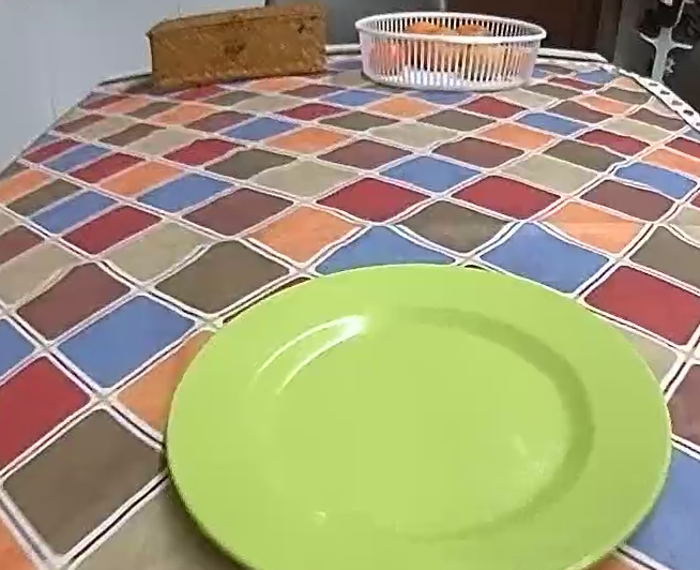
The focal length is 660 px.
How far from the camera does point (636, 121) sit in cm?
74.0

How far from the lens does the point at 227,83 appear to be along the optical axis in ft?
3.04

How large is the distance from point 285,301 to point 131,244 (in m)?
0.19

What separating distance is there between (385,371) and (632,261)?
0.21 m

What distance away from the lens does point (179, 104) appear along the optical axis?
848mm

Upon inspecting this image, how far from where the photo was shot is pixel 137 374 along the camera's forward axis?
0.34 meters

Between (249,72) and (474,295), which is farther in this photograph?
(249,72)

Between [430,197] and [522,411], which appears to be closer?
[522,411]

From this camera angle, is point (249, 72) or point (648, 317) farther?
point (249, 72)

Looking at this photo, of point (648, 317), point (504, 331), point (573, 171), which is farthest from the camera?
point (573, 171)

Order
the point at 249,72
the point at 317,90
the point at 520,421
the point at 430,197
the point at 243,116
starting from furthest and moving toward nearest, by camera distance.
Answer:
the point at 249,72
the point at 317,90
the point at 243,116
the point at 430,197
the point at 520,421

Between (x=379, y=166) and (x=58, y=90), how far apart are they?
1.73 m

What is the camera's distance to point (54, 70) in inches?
73.48

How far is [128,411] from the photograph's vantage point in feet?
1.04

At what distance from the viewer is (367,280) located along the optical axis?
37.1 cm

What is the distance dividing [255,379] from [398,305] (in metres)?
0.09

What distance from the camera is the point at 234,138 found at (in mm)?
684

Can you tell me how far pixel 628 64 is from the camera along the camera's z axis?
2.11 meters

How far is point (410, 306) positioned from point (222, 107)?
0.55 m

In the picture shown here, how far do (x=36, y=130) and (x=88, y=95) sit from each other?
0.93 meters

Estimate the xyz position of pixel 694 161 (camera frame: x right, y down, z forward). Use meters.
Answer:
(0.351, -0.148, 0.626)

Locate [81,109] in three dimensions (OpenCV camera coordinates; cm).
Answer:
(-40.5, -27.8, 91.3)

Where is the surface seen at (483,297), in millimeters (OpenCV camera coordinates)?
(72, 6, 355)
